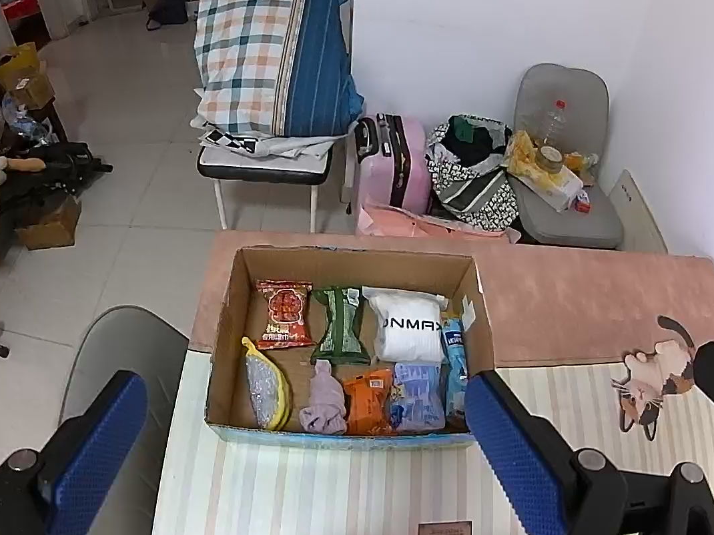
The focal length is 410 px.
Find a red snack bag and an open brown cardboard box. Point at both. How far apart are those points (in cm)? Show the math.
Red snack bag: at (284, 313), depth ≈ 56.6 cm
Open brown cardboard box: at (347, 269), depth ≈ 57.5 cm
Gap in the image plane ≈ 10.8 cm
Depth gap = 57.5 - 56.6 = 0.9 cm
Total distance = √(gap in the image plane² + depth gap²) = √(10.8² + 0.9²) = 10.8 cm
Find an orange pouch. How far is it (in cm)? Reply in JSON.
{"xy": [369, 402], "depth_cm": 48.0}
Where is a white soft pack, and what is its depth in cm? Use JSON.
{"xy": [411, 333], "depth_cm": 52.0}
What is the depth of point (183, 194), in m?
1.781
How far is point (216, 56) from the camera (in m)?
1.174
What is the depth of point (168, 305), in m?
1.434
